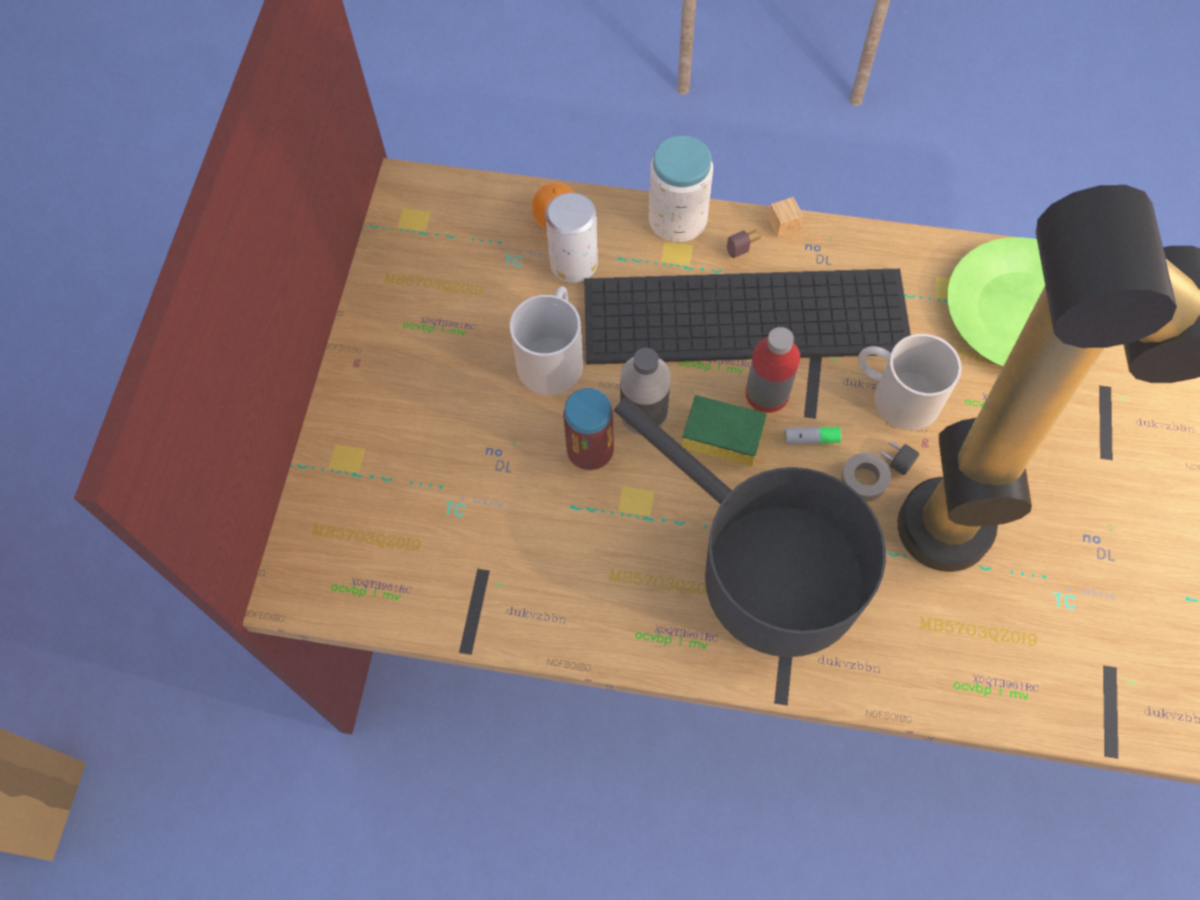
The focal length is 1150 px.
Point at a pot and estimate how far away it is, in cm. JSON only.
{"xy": [782, 551], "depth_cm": 142.3}
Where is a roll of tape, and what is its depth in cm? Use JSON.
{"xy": [871, 465], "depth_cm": 145.9}
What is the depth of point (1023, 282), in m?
1.58
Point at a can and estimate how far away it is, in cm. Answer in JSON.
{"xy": [572, 237], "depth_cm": 149.3}
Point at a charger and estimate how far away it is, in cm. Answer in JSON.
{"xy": [902, 458], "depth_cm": 145.0}
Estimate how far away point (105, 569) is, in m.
2.11
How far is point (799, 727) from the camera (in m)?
1.97
